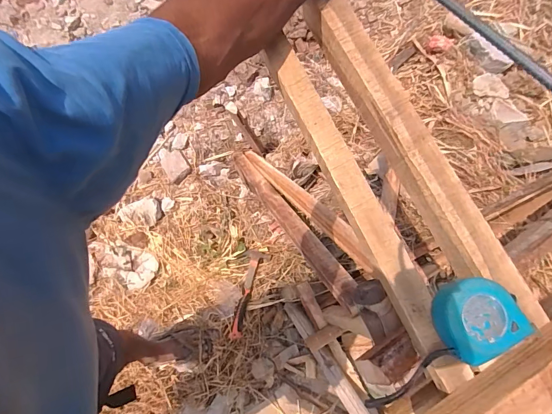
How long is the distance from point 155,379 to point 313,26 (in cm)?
121.3

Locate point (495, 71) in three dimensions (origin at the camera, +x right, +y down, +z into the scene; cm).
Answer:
(92.8, -57.3, 152.4)

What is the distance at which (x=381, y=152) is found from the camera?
1.375 meters

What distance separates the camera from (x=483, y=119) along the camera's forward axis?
1444mm

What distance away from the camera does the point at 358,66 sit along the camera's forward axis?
1.474 feet

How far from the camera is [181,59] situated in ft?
0.955

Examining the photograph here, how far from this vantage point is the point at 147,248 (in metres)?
1.395

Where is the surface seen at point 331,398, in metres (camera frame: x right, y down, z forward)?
(0.187, 0.652, 1.211)

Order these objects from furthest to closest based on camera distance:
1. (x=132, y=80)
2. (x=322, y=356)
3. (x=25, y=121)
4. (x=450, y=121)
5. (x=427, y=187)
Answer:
(x=450, y=121), (x=322, y=356), (x=427, y=187), (x=132, y=80), (x=25, y=121)

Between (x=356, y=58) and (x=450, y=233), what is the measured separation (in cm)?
24.3

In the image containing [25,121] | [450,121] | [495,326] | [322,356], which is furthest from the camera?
[450,121]

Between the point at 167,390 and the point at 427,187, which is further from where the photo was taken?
the point at 167,390

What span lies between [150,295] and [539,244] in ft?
3.908

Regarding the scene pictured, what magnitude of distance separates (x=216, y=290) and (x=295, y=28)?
1220mm

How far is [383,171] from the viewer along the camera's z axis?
1.331 meters

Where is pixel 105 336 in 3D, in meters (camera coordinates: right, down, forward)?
(-0.356, 0.271, 0.733)

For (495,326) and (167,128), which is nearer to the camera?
(495,326)

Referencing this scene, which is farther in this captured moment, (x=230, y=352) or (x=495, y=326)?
(x=230, y=352)

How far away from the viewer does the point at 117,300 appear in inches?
51.91

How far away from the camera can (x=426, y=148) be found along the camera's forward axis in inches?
16.77

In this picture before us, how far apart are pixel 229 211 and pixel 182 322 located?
455 millimetres

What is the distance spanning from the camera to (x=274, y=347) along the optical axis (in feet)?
4.282
